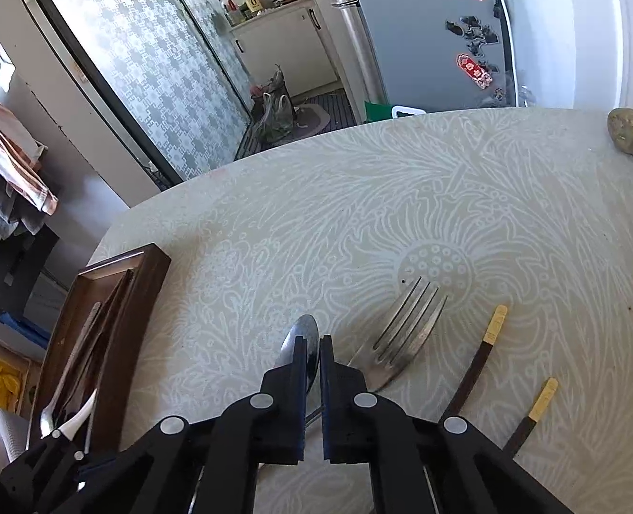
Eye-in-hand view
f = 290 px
proximity winner pixel (362, 367) vs pixel (219, 373):
Pixel (362, 367).
extra camera distance pixel (90, 165) compared to pixel (248, 434):
17.7 inches.
direct distance pixel (157, 122)–pixel (258, 430):
41.6 inches.
